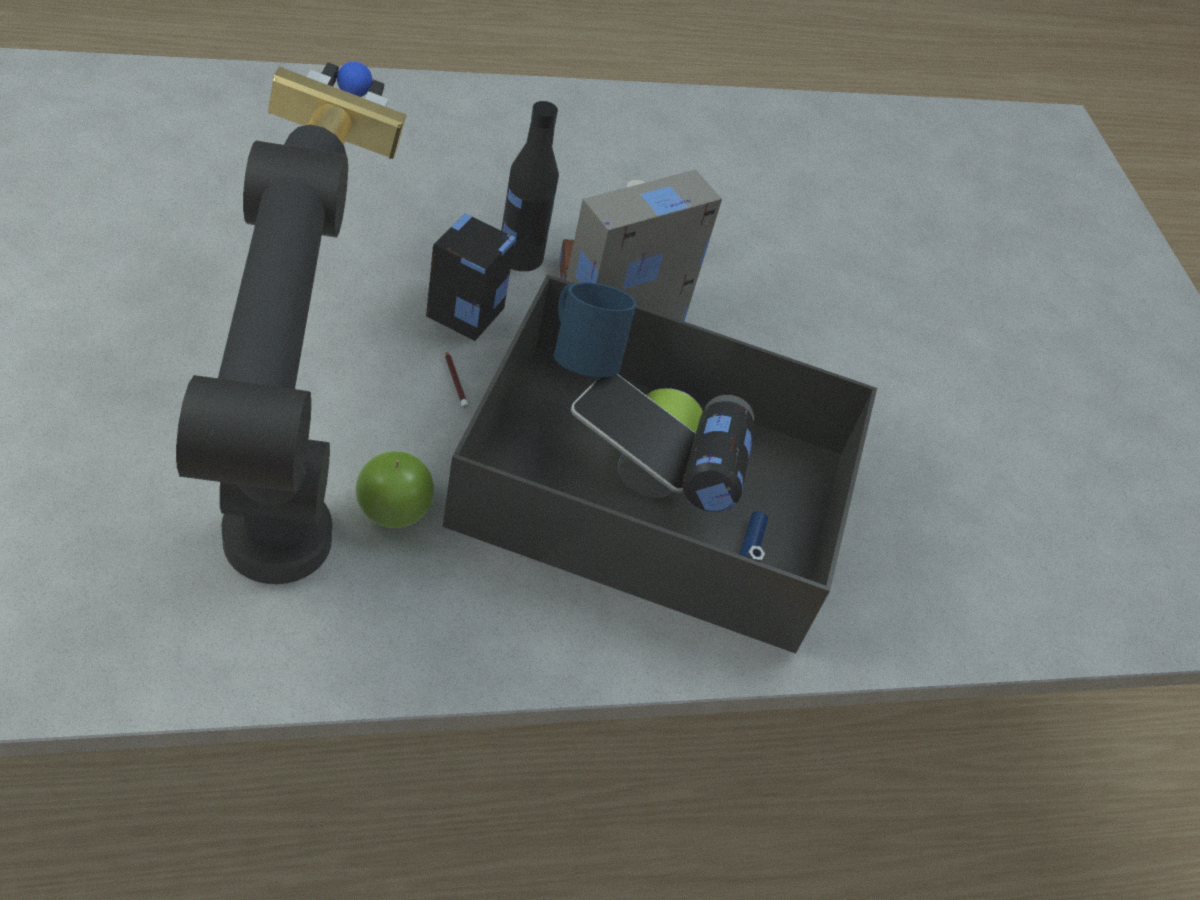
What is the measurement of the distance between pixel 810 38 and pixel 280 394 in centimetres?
271.6

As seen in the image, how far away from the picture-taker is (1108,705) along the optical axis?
224.7cm

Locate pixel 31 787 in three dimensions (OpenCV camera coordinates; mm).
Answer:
(-794, 472, 1845)

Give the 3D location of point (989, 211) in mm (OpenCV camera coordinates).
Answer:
(576, -353, 1953)

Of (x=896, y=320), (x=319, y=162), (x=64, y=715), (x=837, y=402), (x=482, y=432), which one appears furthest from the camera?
(x=896, y=320)

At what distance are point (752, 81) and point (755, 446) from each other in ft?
6.337

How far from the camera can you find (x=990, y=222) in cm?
193.6

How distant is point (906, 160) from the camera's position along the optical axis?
2.000 meters

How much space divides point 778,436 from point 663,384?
152 mm

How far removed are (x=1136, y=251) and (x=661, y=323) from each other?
854mm

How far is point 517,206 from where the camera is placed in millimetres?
1622

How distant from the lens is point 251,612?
1.316m

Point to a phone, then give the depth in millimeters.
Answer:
(637, 428), 1439 millimeters

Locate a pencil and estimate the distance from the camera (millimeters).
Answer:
(456, 380), 1549 millimeters

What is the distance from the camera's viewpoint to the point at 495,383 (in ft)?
4.618

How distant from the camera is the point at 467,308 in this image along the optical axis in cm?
157.2

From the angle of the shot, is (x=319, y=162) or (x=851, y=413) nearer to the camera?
(x=319, y=162)

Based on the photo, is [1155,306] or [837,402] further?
[1155,306]

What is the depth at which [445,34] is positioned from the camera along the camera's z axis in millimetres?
3169
